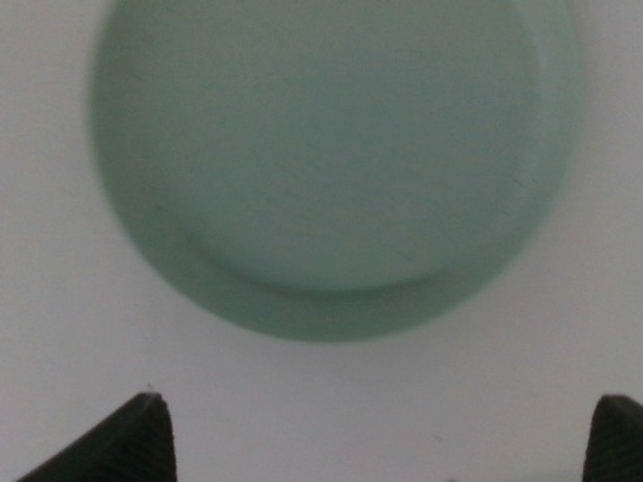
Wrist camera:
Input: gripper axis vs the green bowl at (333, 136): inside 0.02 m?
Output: No.
